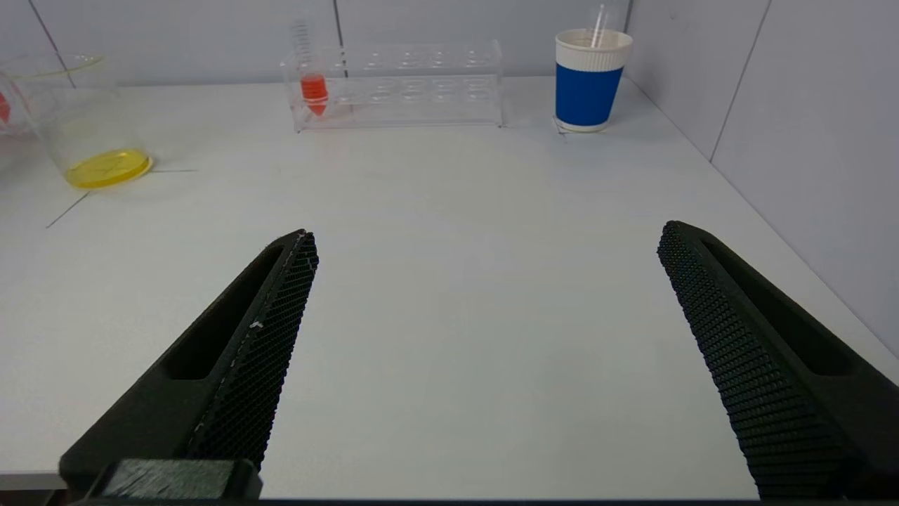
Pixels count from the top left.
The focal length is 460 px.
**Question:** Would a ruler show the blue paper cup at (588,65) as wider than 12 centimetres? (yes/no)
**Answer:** no

